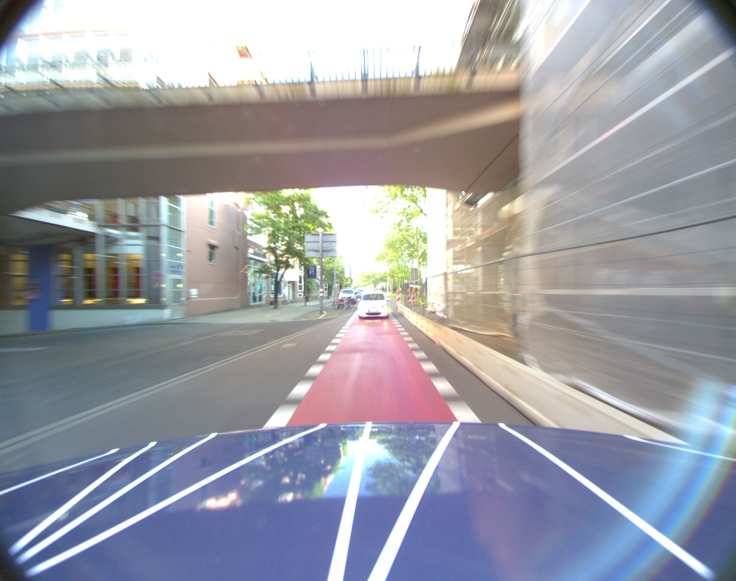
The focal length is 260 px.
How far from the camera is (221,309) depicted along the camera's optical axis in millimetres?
18563

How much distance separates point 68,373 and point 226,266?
14957 millimetres

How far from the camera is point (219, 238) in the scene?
60.4 feet

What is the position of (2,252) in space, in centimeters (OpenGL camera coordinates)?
(-2078, 234, -1464)

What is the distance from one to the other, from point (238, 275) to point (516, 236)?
20.4m

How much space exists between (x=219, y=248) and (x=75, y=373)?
14442 mm

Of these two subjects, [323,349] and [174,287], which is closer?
[323,349]

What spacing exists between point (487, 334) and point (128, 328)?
16.7m

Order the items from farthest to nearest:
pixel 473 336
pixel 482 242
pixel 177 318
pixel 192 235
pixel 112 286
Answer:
pixel 112 286, pixel 192 235, pixel 177 318, pixel 482 242, pixel 473 336

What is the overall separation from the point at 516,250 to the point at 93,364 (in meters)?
11.1

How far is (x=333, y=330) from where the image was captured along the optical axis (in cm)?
1094

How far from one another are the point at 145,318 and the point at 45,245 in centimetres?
619

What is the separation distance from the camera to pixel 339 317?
16193 mm

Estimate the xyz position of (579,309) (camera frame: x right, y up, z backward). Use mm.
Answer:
(2806, -218, -3459)

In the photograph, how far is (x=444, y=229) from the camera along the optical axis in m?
10.0

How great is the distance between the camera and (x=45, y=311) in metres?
13.7

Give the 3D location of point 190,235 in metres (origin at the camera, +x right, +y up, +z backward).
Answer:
(-10.81, 3.49, -15.57)

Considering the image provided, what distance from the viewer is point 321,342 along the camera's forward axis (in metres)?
8.56

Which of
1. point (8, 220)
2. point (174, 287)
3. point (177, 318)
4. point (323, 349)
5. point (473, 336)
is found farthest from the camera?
point (174, 287)

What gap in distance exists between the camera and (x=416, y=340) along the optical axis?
323 inches

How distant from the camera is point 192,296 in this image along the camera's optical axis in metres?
15.7

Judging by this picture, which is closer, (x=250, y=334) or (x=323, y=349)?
(x=323, y=349)

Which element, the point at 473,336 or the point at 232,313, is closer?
the point at 473,336
